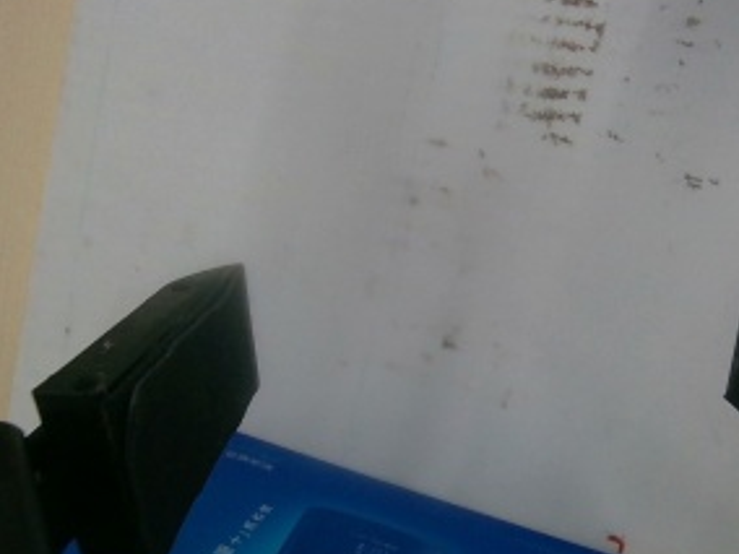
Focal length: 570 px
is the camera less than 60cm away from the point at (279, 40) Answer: yes
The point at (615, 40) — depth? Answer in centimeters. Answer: ~25.8cm
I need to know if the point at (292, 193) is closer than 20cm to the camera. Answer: no
